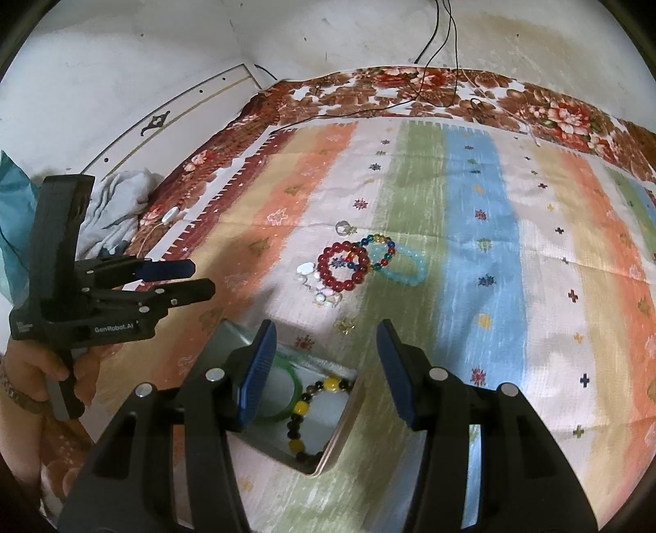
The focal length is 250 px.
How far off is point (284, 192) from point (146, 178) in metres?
0.488

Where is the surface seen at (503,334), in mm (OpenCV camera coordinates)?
(186, 73, 212)

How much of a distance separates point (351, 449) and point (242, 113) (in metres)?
1.146

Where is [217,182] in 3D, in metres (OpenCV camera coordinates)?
(-0.280, -0.212, 0.574)

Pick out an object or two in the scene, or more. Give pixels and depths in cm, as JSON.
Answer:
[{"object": "tin", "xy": [345, 414], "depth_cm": 15.6}]

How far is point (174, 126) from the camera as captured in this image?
2.373ft

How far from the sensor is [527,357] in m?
0.187

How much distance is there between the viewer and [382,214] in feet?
1.209

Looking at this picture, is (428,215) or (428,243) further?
(428,215)

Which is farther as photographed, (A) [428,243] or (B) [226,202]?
(B) [226,202]

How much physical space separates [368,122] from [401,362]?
0.662 meters

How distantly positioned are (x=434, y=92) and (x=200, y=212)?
2.631ft

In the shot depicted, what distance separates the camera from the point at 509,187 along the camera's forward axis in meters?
0.341

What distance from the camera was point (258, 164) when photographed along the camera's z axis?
57.7 cm

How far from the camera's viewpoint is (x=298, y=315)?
29.2cm

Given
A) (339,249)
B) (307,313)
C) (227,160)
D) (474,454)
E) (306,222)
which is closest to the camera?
(474,454)

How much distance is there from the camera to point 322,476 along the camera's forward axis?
0.564 feet

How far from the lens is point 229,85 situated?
87.1cm
